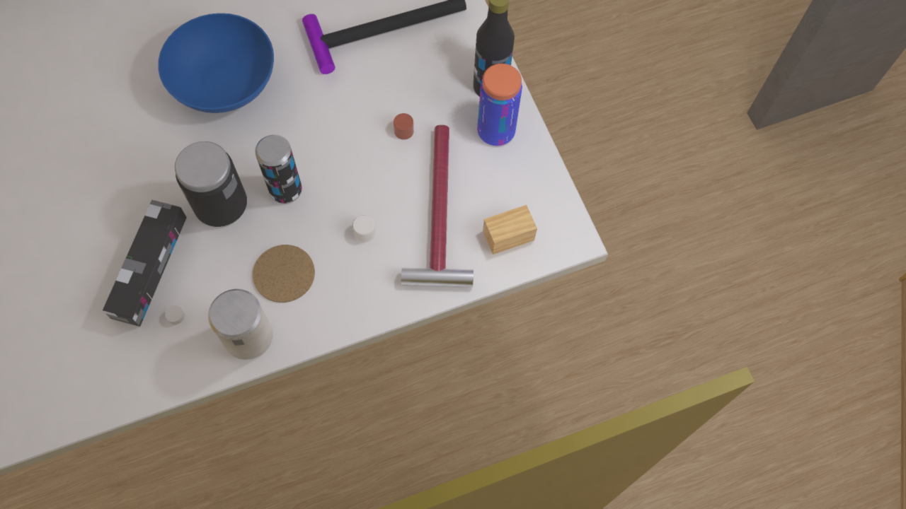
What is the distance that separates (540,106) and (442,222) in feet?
4.090

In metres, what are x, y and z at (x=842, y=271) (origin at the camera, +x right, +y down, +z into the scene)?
(1.020, 0.045, 2.434)

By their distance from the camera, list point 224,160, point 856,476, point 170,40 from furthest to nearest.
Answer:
1. point 856,476
2. point 170,40
3. point 224,160

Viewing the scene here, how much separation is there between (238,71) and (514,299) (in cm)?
105.2

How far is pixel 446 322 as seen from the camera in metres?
2.360

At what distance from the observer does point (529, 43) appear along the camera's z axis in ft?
8.851

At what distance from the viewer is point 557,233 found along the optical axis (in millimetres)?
1476

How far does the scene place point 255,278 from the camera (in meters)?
1.432

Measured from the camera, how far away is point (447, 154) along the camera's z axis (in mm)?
1506

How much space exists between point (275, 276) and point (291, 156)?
18.9 cm

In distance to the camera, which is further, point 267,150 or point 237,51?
point 237,51

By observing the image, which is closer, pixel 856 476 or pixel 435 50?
pixel 435 50

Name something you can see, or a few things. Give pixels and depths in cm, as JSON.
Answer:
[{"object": "can", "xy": [279, 168], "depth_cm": 137.8}, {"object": "bottle", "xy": [492, 41], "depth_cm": 142.9}]

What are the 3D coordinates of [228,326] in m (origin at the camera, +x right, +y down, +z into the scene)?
(-0.312, 0.100, 1.291)

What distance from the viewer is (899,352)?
2.350m

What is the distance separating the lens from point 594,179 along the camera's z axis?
8.290 ft

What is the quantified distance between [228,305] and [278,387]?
1.023m

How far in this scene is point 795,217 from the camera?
249.3cm
